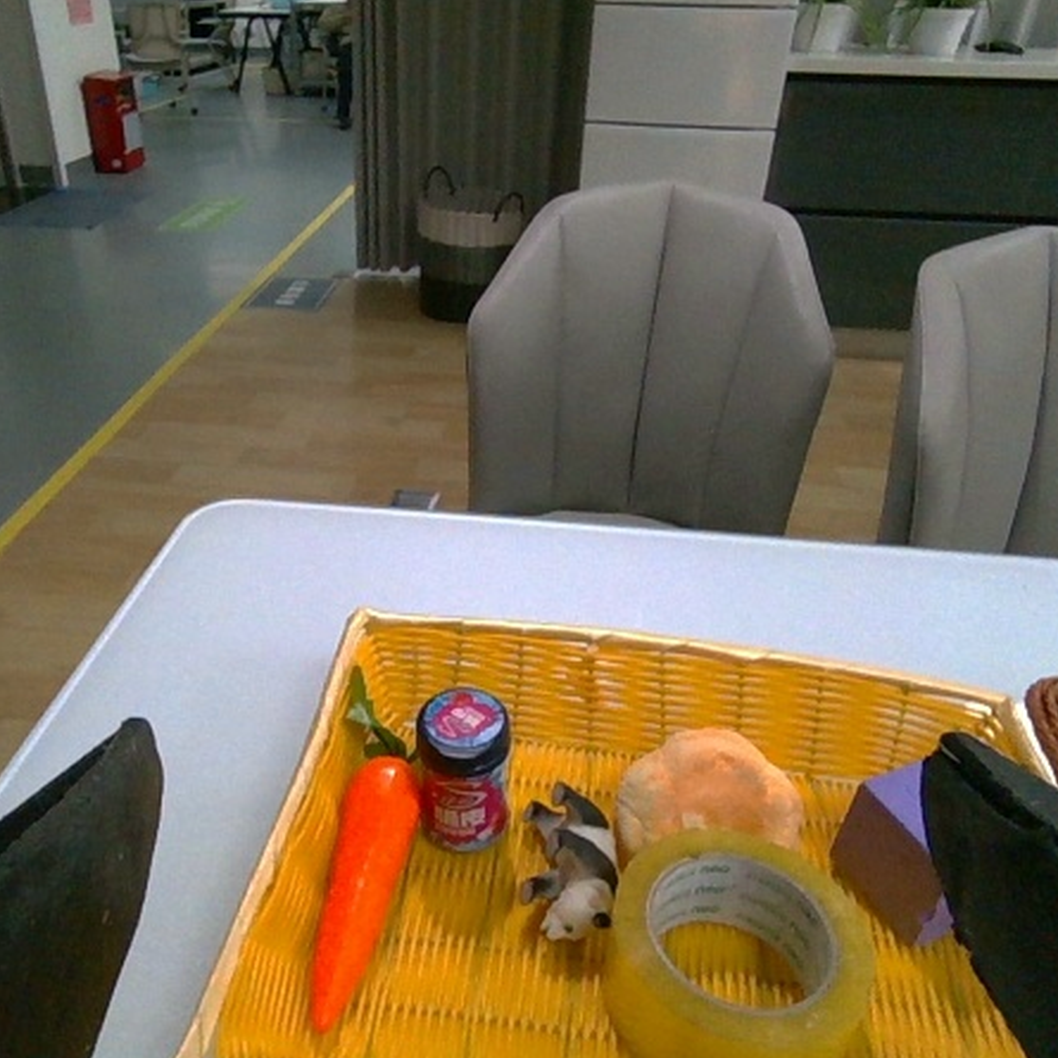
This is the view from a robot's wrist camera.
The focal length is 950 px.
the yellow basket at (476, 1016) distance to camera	16.7 inches
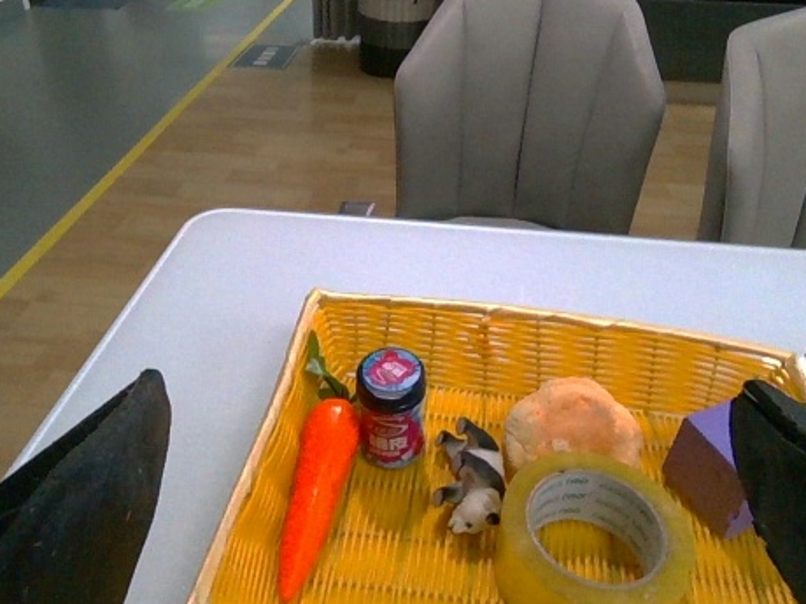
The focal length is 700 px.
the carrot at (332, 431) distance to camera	18.8 inches
